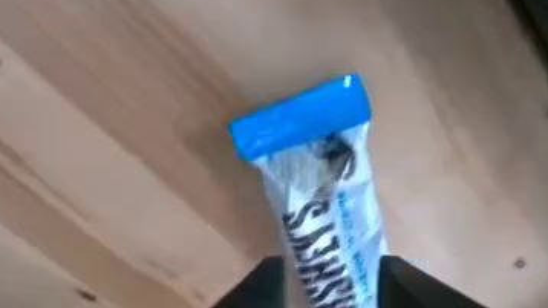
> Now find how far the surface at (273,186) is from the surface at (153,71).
41 mm.
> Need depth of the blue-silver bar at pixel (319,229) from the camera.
127 mm.
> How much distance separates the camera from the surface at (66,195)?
139 mm.
